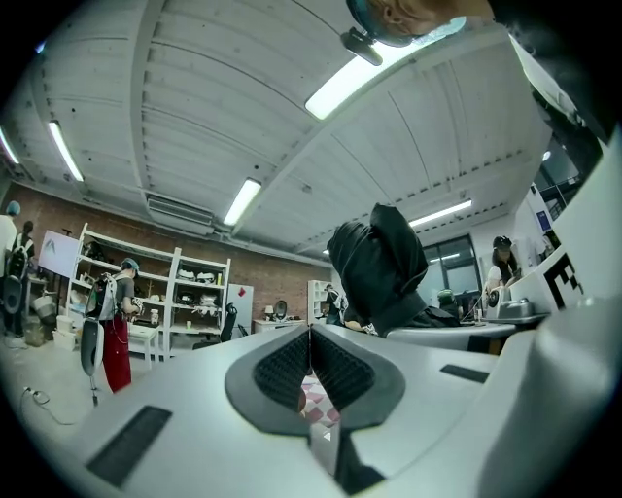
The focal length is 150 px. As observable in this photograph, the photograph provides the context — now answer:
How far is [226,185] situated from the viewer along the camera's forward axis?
80.17 inches

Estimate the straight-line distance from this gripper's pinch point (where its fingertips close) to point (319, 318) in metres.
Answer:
4.560

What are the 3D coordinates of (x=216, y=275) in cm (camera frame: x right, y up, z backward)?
(-208.6, -56.0, -291.7)

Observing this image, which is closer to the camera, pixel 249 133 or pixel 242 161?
pixel 249 133

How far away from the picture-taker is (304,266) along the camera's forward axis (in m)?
4.873

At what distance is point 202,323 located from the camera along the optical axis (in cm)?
248.8

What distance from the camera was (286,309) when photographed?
3.839m

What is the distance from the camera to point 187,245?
2.754m

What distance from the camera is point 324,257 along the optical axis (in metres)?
5.331

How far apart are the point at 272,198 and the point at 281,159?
0.823m

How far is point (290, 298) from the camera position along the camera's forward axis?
419.8cm

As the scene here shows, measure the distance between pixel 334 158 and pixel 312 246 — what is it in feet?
8.394

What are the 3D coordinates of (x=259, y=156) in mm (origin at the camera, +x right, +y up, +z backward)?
(-638, 1203, -1625)

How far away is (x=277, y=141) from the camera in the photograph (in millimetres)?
1461

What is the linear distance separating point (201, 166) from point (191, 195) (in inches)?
31.44

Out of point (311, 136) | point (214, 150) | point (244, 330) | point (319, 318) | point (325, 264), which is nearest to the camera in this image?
point (311, 136)

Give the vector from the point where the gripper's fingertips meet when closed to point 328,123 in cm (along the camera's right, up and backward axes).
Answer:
(16.2, 121.1, -96.9)

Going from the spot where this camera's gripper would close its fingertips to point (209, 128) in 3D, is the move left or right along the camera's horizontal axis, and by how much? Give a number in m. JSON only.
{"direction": "left", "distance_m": 1.136}

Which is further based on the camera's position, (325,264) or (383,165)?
(325,264)

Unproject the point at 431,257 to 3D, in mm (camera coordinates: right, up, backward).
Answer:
(3575, -196, -3588)

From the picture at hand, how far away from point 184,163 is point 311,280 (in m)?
4.438

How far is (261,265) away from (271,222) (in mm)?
1357

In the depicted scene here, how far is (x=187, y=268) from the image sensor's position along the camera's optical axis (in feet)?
8.554

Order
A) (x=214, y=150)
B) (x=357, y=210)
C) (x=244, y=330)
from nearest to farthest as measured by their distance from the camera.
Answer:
(x=214, y=150)
(x=244, y=330)
(x=357, y=210)

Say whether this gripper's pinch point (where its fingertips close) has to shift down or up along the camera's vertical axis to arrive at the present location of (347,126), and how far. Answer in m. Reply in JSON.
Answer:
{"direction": "up", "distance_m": 1.398}

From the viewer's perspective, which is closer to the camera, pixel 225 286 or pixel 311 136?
pixel 311 136

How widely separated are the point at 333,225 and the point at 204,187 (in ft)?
8.746
